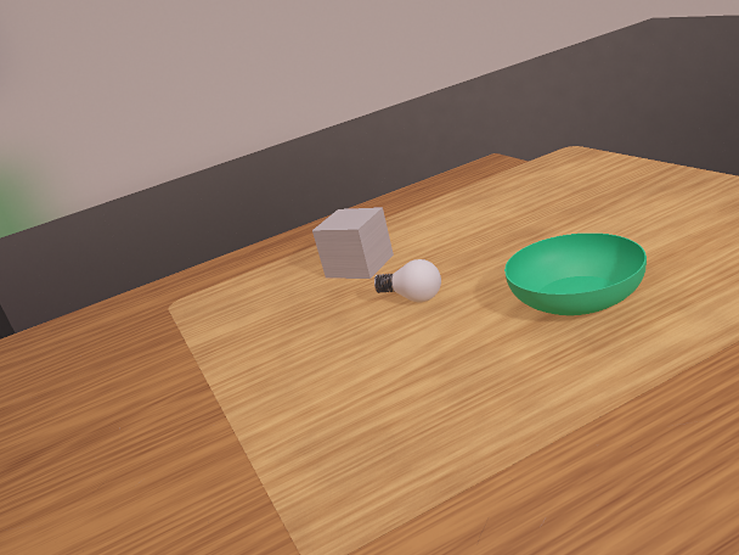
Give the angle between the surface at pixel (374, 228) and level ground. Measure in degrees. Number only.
90
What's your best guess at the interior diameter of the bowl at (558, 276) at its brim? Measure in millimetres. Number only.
101
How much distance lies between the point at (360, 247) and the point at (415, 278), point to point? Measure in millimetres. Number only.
93
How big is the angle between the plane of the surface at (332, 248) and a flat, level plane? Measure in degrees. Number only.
90
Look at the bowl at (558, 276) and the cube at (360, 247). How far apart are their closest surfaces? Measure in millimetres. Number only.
148
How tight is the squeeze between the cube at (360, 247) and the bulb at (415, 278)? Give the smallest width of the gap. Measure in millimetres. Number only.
47
